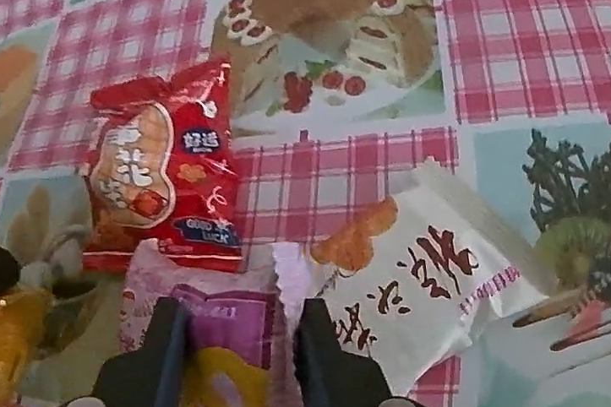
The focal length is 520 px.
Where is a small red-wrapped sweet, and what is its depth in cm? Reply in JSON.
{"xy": [161, 176], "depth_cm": 19.6}
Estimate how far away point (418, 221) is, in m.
0.151
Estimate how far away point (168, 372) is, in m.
0.094
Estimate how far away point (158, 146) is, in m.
0.197
